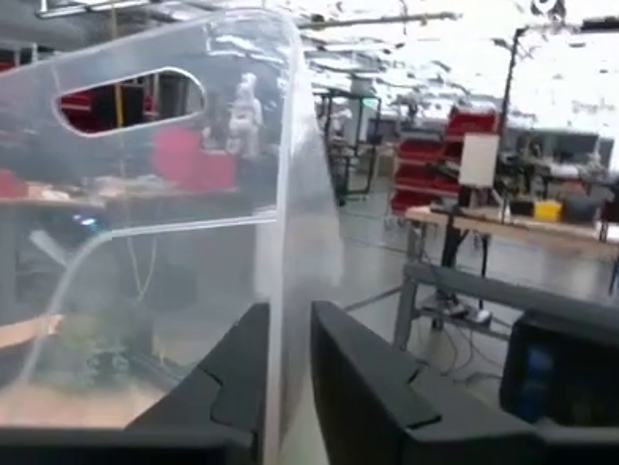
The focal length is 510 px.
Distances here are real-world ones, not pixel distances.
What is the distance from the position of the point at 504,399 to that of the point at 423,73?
3.539m

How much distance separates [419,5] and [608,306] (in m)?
3.273

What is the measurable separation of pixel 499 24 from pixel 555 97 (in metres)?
0.812

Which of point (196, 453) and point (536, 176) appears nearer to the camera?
point (196, 453)

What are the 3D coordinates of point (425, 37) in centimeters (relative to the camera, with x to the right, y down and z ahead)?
(103.3, -177.6, 482.0)

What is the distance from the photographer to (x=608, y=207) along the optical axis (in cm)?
220.9

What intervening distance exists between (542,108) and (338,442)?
14.520ft

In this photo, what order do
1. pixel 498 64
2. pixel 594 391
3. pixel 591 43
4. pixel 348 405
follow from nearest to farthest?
pixel 348 405
pixel 594 391
pixel 591 43
pixel 498 64

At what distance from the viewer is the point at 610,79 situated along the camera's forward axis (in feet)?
12.613

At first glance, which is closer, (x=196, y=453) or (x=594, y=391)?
(x=196, y=453)

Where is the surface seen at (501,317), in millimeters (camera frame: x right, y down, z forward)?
(1035, 464, 2964)

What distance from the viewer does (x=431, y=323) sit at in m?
3.200

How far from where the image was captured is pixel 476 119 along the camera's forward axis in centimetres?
391.9

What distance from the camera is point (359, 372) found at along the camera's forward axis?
2.95 inches

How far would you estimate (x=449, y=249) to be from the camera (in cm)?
307.1

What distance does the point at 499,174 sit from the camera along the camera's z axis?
2416mm

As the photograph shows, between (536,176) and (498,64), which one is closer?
(536,176)

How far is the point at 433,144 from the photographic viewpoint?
5.189 m

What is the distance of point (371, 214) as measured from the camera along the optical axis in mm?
5770

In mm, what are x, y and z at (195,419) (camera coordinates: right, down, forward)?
(-13, 22, 58)

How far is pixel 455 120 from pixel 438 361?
1981mm

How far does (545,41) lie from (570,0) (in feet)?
1.680

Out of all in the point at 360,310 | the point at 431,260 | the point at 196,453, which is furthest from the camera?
the point at 360,310
